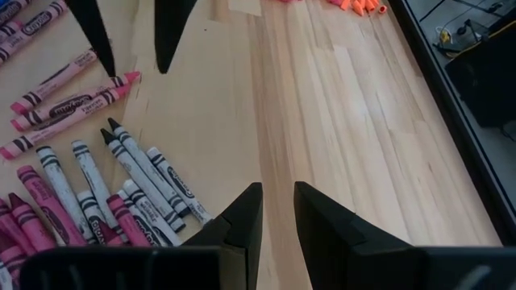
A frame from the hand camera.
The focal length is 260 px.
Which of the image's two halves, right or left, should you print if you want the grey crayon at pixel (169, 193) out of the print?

right

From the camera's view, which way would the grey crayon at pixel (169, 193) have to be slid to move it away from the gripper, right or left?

left

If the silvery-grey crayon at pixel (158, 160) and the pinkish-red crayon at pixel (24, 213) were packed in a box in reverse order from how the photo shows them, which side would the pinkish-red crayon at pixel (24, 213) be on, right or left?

right

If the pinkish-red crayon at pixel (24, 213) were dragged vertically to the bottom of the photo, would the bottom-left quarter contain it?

yes

